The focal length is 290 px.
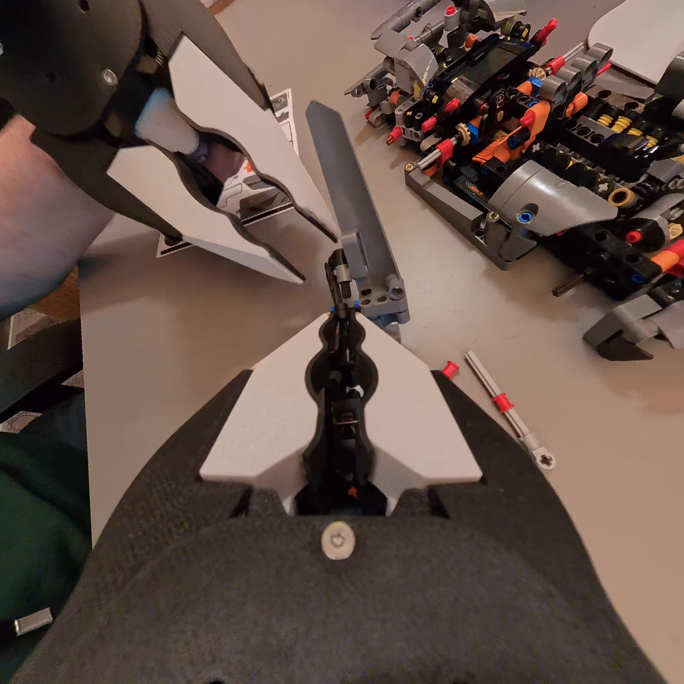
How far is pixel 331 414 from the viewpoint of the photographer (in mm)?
141

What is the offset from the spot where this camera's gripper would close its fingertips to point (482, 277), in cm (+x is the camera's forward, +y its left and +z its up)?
(2.0, -8.4, 2.4)

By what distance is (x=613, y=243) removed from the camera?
132mm

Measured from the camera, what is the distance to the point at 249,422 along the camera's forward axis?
75 millimetres

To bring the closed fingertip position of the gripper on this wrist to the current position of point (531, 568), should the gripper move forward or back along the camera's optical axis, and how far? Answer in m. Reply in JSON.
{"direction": "back", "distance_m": 0.106}

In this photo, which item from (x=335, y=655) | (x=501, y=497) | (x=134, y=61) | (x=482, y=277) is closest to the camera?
(x=335, y=655)

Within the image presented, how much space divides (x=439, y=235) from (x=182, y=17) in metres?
0.16

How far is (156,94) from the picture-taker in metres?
0.14

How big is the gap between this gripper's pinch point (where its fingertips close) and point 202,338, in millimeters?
129

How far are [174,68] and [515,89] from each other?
0.590 ft

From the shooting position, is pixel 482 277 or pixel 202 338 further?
pixel 202 338

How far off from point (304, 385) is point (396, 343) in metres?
0.04

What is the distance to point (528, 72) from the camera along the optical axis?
177 millimetres

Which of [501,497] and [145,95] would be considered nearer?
[501,497]

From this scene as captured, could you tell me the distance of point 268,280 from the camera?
8.72 inches

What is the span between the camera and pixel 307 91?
0.928 ft

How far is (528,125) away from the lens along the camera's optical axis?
14.5 centimetres

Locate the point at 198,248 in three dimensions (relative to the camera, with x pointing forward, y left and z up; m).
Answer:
(0.257, 0.128, 0.084)

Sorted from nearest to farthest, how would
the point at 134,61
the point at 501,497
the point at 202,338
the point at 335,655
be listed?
the point at 335,655, the point at 501,497, the point at 134,61, the point at 202,338

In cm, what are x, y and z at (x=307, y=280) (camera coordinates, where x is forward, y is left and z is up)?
(21.1, 2.5, 4.5)

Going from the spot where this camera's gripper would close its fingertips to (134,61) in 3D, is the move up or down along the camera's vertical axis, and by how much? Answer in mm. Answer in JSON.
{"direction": "up", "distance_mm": 104}

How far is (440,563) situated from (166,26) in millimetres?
203

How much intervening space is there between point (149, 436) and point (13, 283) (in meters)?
0.20

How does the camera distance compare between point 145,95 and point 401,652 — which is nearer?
point 401,652

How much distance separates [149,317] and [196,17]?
0.658ft

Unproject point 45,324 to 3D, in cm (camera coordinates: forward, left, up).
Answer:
(151.9, 156.8, 9.3)

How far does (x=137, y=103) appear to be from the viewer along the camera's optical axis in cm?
13.4
